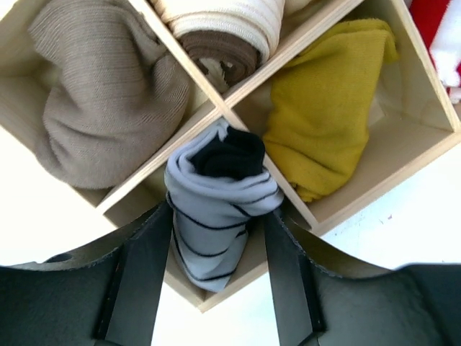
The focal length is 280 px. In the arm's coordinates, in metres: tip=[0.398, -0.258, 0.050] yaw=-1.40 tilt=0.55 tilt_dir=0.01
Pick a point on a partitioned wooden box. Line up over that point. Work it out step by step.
Partitioned wooden box: at (413, 122)
Going straight down, the gripper lands at: (218, 208)
Error right in the picture ≈ 0.095 m
Error up in the picture ≈ 0.045 m
Picture right, in the arm's axes = (cos(yaw), sin(yaw)) = (cos(-1.40), sin(-1.40)) = (0.170, -0.985)
Picture up, in the arm's axes = (-sin(yaw), cos(yaw)) = (0.985, 0.170)
Move = error right × picture right + error up × picture up = 0.095 × (0.170, -0.985) + 0.045 × (0.985, 0.170) = (0.060, -0.086) m
Target = tip + move = (0.398, -0.258) + (0.060, -0.086) = (0.458, -0.344) m
Distance to move = √(0.060² + (-0.086)²) = 0.105 m
Already lined up (within 0.02 m)? 0.105 ≥ 0.02, so no
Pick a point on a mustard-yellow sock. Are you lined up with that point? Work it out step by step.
Mustard-yellow sock: at (315, 137)
Going straight down, the gripper lands at: (218, 208)
Error right in the picture ≈ 0.043 m
Error up in the picture ≈ 0.040 m
Picture right, in the arm's axes = (cos(yaw), sin(yaw)) = (cos(-1.40), sin(-1.40)) = (0.170, -0.985)
Picture up, in the arm's axes = (-sin(yaw), cos(yaw)) = (0.985, 0.170)
Move = error right × picture right + error up × picture up = 0.043 × (0.170, -0.985) + 0.040 × (0.985, 0.170) = (0.047, -0.036) m
Target = tip + move = (0.398, -0.258) + (0.047, -0.036) = (0.445, -0.294) m
Distance to move = √(0.047² + (-0.036)²) = 0.059 m
Lined up (within 0.02 m)? 0.059 ≥ 0.02, so no
